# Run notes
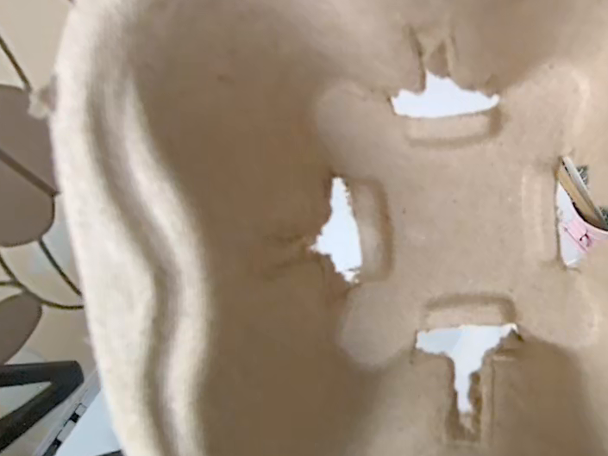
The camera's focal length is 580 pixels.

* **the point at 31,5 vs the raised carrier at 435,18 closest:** the raised carrier at 435,18
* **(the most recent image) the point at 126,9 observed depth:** 3.2 inches
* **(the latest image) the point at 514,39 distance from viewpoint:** 3.3 inches
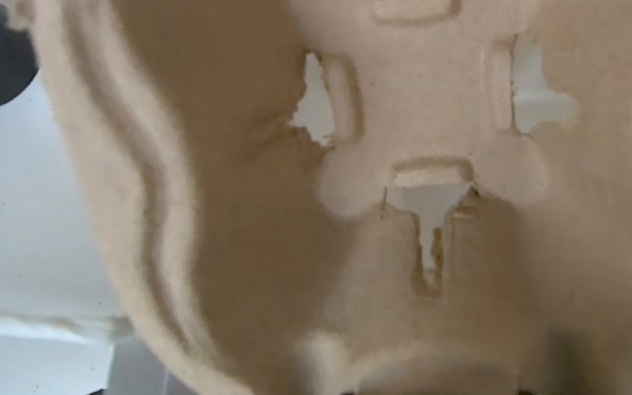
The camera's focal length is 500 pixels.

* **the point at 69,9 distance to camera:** 2.7 inches
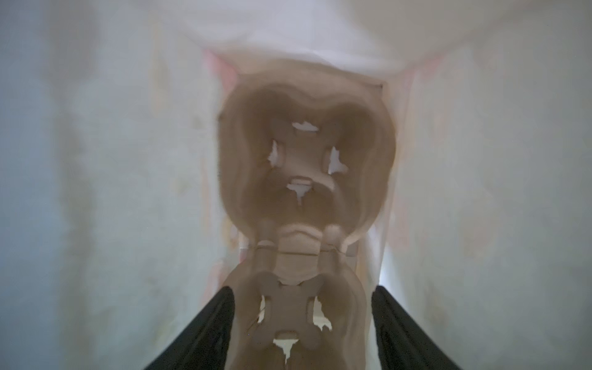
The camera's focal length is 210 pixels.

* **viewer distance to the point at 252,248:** 3.0 inches
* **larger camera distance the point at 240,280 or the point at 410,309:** the point at 410,309
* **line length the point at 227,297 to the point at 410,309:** 3.2 inches
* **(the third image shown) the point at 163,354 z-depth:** 2.3 inches
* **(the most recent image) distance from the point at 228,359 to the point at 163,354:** 1.7 inches
